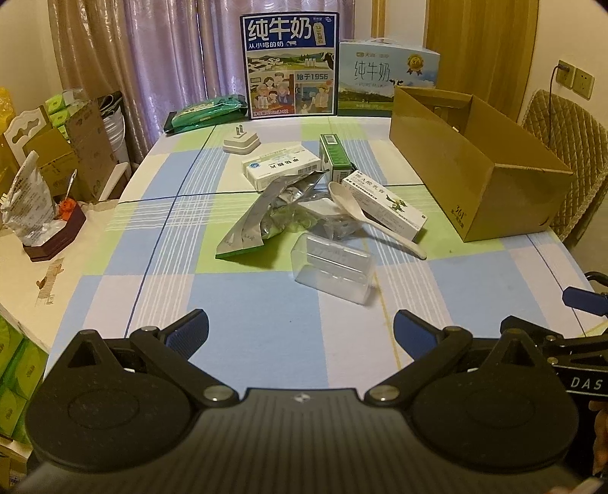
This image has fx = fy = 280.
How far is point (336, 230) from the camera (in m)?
0.354
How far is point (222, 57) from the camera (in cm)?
127.0
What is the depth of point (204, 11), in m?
1.033
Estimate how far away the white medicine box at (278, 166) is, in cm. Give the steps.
Physical span ≈ 12.3 cm
Endpoints: (247, 178), (314, 154)
Span in pixels = √((314 − 247)² + (178 − 154)²) = 71 px
Depth = focal length × physical span / span in pixels = 280 × 12.3 / 71 = 48.5 cm
